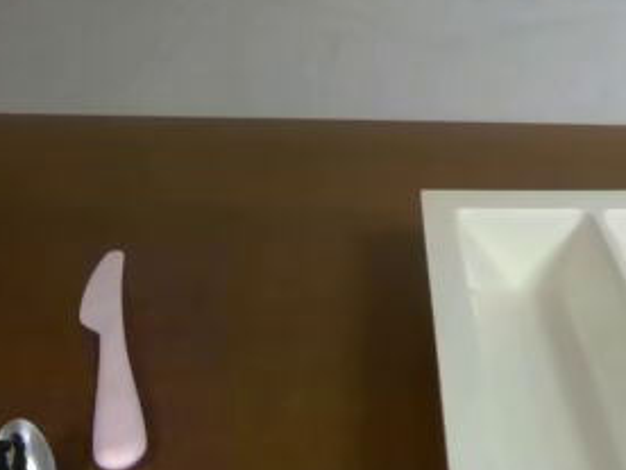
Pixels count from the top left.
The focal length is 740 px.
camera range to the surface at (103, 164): 57.1cm.
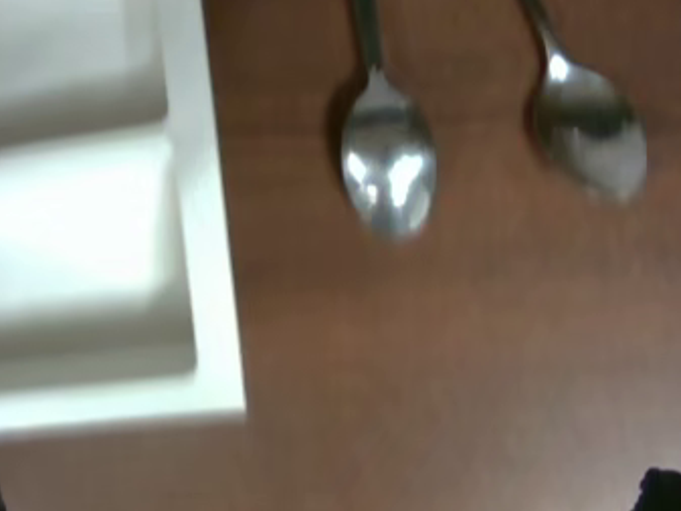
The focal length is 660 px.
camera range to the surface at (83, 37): 31.1cm.
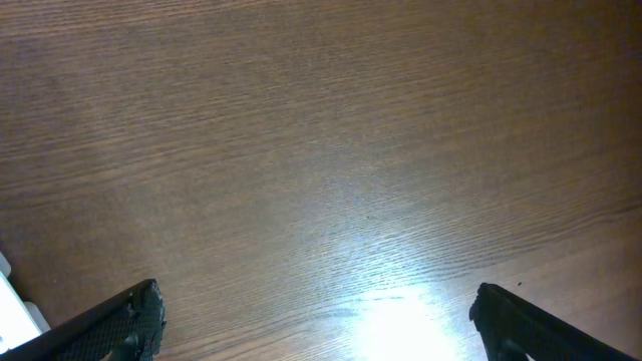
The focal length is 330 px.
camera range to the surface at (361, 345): 31.4cm.
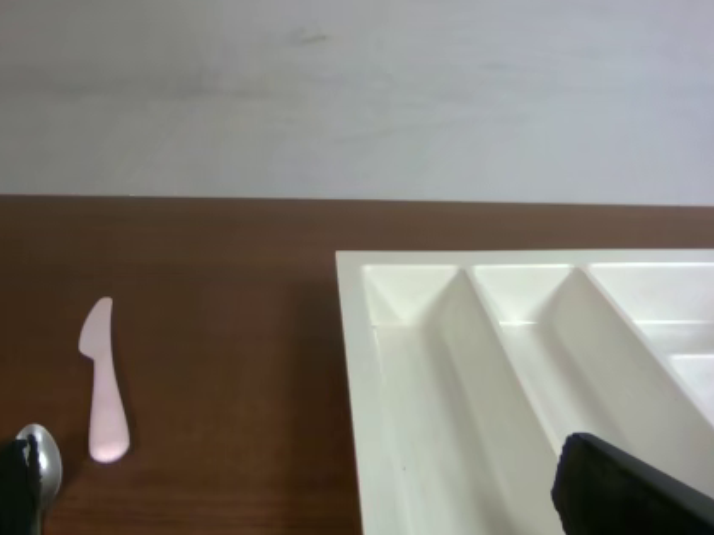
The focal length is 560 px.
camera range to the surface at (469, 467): 31.6cm.
